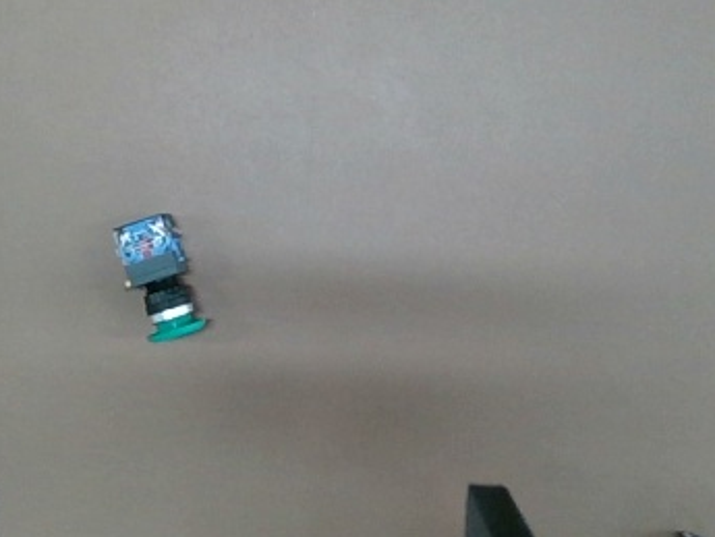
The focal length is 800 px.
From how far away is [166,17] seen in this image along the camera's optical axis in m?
0.506

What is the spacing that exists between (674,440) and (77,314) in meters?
0.401

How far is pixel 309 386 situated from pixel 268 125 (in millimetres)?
174

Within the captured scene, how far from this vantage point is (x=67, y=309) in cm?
53.0

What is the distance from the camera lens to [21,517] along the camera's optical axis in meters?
0.548

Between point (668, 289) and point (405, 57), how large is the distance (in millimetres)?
225

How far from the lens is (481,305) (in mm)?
532

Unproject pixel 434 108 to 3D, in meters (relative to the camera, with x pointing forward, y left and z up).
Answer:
(0.516, -0.049, 0.103)

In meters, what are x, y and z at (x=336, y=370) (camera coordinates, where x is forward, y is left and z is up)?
(0.536, 0.015, -0.066)

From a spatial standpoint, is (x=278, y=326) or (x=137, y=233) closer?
(x=137, y=233)

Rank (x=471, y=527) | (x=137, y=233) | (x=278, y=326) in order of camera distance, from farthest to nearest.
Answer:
(x=278, y=326) > (x=137, y=233) > (x=471, y=527)

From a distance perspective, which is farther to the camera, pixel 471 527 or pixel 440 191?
pixel 440 191

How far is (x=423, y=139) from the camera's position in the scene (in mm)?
518

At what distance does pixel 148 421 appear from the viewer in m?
0.540

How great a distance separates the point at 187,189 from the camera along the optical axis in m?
0.520

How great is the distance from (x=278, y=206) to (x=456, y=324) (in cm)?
13.9

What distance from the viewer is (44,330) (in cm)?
53.1

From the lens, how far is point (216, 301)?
0.530m

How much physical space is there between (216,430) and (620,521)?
27.2 centimetres

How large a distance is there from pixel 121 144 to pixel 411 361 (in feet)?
0.784

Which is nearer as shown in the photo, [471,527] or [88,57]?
[471,527]

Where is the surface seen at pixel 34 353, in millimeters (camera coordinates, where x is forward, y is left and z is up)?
(533, 220, -58)

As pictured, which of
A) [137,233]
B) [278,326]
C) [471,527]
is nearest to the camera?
[471,527]
